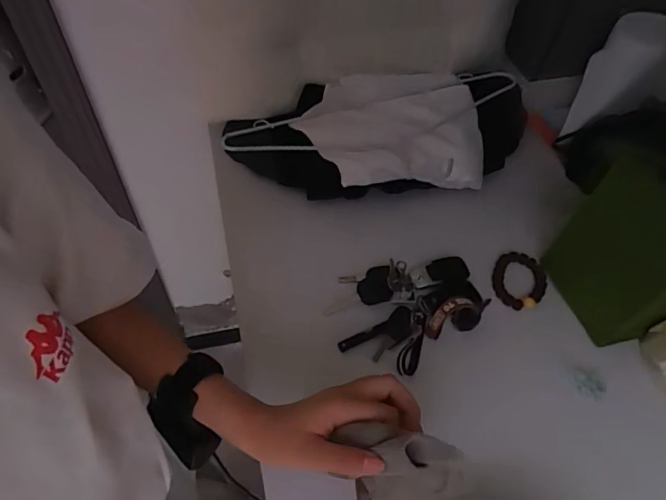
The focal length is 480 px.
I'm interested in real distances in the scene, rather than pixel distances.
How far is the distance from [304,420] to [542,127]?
2.112 feet

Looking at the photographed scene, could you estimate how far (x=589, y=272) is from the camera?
1.851ft

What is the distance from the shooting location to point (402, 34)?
2.427 feet

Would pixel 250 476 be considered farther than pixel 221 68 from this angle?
Yes

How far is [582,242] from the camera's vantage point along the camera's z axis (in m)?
0.576

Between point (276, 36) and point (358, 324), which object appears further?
point (276, 36)

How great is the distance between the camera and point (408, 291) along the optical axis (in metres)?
0.607

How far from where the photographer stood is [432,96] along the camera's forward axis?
2.407 ft

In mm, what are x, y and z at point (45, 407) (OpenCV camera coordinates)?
(-146, 80, 234)

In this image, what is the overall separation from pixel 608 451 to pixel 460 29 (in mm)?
626

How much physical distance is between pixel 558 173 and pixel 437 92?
212 mm

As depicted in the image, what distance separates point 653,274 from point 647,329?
0.116 metres

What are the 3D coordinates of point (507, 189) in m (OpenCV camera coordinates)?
(0.250, -0.086, 0.714)

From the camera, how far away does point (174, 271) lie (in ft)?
2.777

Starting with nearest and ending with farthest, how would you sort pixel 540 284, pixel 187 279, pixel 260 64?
1. pixel 540 284
2. pixel 260 64
3. pixel 187 279

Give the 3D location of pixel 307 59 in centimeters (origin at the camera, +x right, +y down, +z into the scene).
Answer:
(-3.6, -26.7, 67.3)

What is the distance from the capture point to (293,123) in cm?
69.7

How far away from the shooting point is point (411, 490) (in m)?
0.357

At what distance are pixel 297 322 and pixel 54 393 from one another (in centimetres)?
36.6

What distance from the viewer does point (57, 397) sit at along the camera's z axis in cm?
24.1

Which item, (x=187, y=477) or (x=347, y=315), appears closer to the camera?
(x=187, y=477)

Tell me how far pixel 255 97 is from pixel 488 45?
0.390 metres

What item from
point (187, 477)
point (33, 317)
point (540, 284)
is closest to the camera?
point (33, 317)
